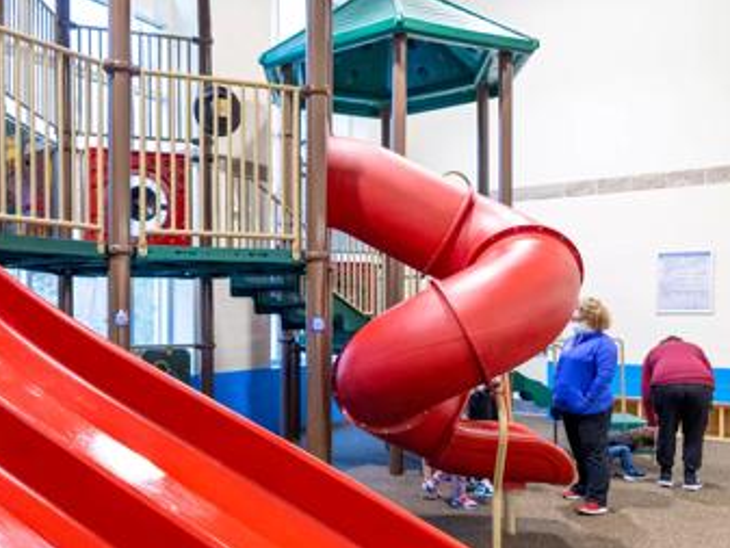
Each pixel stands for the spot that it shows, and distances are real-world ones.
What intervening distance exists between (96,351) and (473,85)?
21.3ft

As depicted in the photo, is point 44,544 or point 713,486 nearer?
point 44,544

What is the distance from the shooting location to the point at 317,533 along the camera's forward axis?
1.98 m

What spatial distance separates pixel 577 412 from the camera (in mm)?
5530

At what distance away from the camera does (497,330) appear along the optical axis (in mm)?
3372

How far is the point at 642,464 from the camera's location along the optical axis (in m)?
7.73

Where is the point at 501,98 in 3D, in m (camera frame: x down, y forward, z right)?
(-1.55, 7.06, 1.14)

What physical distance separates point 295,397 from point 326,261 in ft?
12.2

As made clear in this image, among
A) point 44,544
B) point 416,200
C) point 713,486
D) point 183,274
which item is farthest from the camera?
point 713,486

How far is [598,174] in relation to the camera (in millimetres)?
11017

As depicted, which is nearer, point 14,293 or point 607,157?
point 14,293

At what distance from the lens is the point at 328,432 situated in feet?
13.3

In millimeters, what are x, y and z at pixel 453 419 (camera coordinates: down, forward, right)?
(807, 4173, 452)

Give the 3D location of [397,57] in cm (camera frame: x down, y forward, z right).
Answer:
(-175, 626, 20)

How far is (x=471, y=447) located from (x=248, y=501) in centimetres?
261

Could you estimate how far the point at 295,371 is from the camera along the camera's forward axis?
7.70m

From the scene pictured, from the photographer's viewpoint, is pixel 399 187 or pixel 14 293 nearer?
pixel 14 293

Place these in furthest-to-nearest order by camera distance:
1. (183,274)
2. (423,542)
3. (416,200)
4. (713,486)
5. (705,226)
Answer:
(705,226)
(713,486)
(183,274)
(416,200)
(423,542)

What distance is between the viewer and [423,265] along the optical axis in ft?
13.0

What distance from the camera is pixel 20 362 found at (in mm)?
2202

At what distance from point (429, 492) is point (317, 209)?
3.02 m

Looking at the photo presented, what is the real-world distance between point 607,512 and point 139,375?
4433 mm

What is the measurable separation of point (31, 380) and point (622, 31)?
410 inches
